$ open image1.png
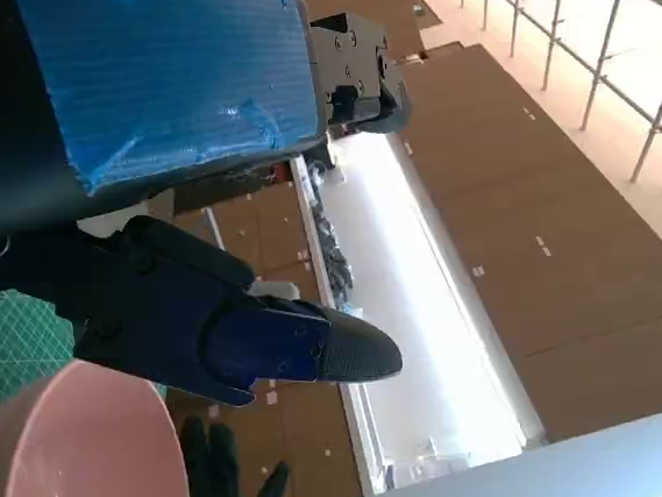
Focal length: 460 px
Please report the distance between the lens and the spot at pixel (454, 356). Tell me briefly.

Roughly 2.24 metres from the viewpoint.

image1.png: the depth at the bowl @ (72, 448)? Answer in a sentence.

It's 0.33 metres away.

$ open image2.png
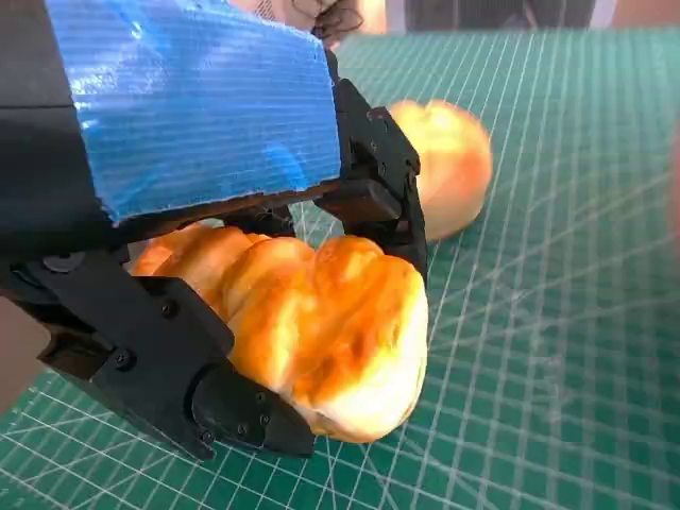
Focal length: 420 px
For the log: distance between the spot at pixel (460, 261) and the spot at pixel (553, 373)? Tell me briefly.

0.06 metres or so.

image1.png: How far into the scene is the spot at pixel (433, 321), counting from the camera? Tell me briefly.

2.39 metres from the camera.

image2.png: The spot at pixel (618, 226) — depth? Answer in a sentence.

I'd say 0.19 metres.

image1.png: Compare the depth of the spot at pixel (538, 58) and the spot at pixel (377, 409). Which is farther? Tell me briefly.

Probably the spot at pixel (538, 58).

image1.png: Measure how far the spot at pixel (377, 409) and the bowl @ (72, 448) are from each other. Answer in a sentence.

The distance is about 2.00 metres.

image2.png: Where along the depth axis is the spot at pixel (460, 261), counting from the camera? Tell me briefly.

About 0.19 metres from the camera.

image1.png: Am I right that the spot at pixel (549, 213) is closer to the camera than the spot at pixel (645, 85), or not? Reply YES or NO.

YES

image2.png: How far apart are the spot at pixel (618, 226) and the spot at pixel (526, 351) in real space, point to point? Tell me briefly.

Just about 0.08 metres.

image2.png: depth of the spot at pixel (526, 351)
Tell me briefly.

Maybe 0.16 metres.

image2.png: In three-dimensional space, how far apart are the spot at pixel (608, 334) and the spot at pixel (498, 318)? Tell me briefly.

roughly 0.04 metres

